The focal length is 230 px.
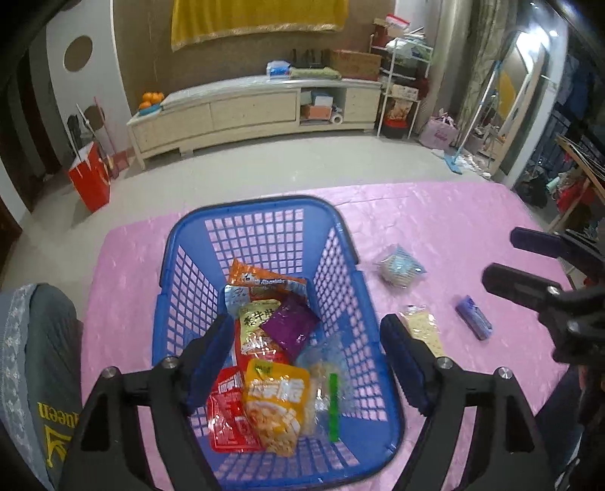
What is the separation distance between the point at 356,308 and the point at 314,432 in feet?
0.40

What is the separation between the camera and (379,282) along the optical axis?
0.33 meters

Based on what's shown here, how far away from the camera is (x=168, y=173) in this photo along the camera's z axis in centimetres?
120.7

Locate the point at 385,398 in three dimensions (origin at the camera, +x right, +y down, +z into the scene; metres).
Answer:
(0.057, 0.103, 0.135)

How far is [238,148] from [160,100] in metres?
0.66

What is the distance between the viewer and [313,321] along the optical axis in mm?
275

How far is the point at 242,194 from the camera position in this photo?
3.579 feet

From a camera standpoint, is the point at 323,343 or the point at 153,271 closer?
the point at 323,343

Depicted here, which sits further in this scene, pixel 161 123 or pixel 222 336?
pixel 161 123

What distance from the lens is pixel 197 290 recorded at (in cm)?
24.2

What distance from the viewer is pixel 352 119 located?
1.44 meters

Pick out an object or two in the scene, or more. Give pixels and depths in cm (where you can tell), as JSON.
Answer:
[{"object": "grey cushioned chair", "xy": [34, 359]}, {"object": "small purple-blue bar", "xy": [473, 317], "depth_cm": 28.2}, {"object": "blue basket", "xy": [260, 212], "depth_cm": 24.3}, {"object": "purple pack", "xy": [289, 330], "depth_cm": 25.0}]

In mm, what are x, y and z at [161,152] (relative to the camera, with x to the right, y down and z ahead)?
(-968, -675, 1223)

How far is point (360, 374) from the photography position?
0.17 metres

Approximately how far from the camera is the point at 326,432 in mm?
161

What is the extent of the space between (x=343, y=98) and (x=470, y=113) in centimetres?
109.7

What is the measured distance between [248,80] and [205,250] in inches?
57.18

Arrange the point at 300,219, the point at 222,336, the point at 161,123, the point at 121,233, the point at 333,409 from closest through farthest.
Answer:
the point at 222,336, the point at 333,409, the point at 300,219, the point at 121,233, the point at 161,123
